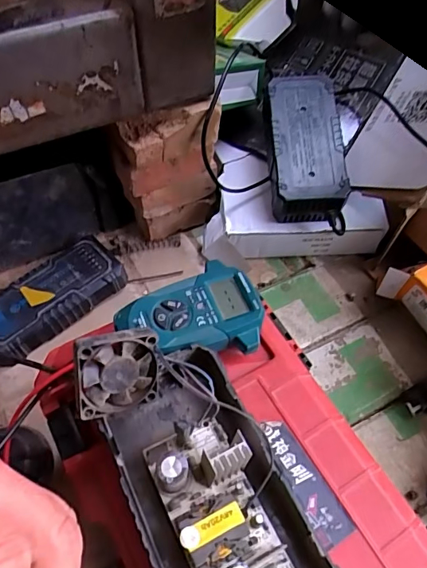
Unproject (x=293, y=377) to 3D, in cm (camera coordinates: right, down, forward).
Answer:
(5.9, 6.9, 33.6)

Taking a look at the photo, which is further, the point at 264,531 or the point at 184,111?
the point at 184,111

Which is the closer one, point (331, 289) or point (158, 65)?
point (158, 65)

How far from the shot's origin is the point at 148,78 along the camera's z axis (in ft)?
1.422

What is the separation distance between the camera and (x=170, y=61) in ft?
1.415

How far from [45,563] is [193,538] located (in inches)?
4.06

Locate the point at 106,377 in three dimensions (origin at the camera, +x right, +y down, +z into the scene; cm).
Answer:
(-6.4, 5.6, 27.3)

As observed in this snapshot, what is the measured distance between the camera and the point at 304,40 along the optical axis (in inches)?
25.85

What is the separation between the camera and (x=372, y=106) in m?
0.625

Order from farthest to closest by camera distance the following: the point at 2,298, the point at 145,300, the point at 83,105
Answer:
the point at 2,298 → the point at 83,105 → the point at 145,300

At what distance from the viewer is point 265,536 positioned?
0.266m

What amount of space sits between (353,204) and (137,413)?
15.77 inches

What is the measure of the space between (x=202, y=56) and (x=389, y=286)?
327 mm

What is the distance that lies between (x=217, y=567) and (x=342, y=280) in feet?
1.367

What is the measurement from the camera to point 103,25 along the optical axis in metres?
0.383

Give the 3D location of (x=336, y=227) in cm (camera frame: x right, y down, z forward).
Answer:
(15.2, -7.0, 56.4)

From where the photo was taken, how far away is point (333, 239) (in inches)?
22.92

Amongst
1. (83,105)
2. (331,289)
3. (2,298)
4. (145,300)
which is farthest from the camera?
(331,289)

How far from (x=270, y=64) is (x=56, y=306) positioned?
1.467 ft

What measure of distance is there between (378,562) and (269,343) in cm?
15.5

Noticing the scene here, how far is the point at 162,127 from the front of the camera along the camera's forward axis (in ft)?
1.594

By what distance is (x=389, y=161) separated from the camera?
57.0 centimetres

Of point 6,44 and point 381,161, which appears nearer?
point 6,44
